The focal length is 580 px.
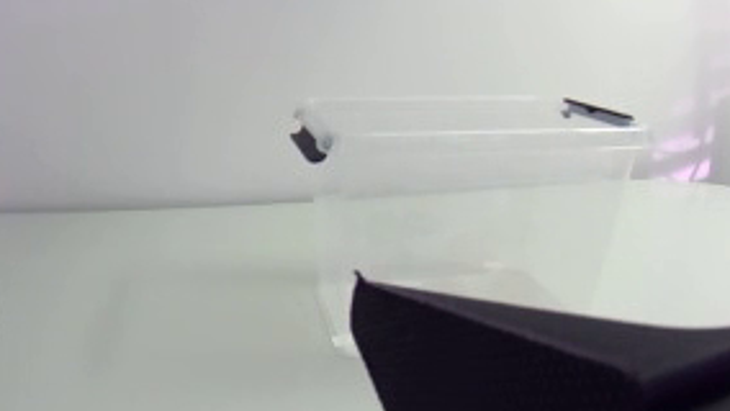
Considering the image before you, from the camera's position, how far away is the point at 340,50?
2.621ft

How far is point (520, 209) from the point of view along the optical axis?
0.44m

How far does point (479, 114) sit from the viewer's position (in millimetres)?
583

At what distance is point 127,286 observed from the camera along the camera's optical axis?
1.741 feet

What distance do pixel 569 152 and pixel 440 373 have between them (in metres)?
0.37

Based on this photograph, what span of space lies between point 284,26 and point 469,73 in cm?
29.9

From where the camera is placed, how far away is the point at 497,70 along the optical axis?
89.6 cm

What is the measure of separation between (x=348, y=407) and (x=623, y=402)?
35.9cm

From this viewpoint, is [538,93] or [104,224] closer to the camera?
[104,224]

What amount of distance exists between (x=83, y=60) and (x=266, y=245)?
345 millimetres

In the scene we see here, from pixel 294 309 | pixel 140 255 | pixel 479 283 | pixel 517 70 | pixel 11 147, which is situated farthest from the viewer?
pixel 517 70

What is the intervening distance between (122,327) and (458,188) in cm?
29.6

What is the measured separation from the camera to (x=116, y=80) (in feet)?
2.31

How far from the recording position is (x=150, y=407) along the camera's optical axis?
1.185 feet

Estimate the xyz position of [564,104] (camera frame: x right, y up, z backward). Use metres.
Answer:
(0.208, 0.094, -0.565)

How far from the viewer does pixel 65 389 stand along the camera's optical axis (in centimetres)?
36.2

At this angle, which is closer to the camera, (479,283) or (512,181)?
(512,181)

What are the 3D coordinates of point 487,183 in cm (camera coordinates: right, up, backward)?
(8.9, 1.4, -41.7)

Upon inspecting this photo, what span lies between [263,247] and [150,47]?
309mm

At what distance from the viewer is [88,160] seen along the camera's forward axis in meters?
0.72

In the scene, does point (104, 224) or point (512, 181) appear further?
point (104, 224)

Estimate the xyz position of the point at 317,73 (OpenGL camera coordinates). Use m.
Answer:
(-0.063, 0.183, -0.797)

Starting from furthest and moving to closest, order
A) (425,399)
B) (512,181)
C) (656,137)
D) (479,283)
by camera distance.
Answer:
(656,137)
(479,283)
(512,181)
(425,399)
